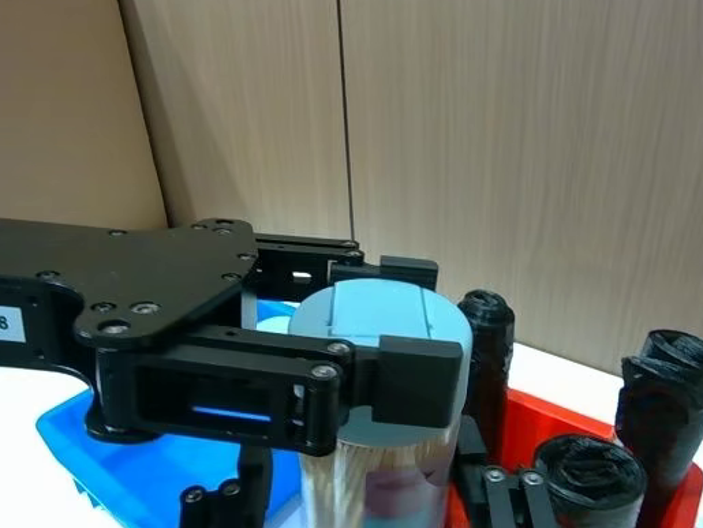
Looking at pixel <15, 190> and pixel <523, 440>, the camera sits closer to pixel <523, 440>.
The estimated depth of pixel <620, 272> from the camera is 49.6 centimeters.
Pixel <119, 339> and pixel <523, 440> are 38.1 centimeters apart.
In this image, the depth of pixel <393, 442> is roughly 12.0 centimeters.
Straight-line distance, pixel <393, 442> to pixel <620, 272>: 44.7 centimeters.
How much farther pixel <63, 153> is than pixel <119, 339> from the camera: 66.4 centimeters.
